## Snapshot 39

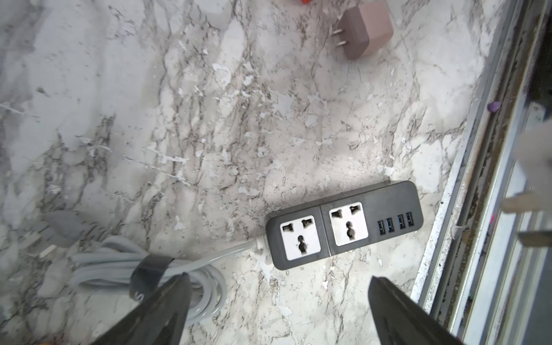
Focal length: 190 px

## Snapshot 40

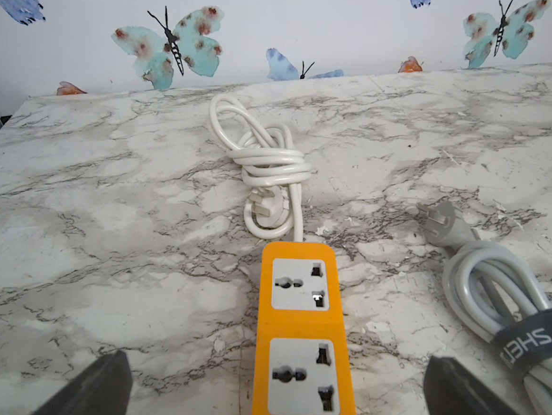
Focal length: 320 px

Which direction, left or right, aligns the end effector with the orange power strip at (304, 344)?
right
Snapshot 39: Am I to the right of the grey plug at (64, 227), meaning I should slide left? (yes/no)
yes
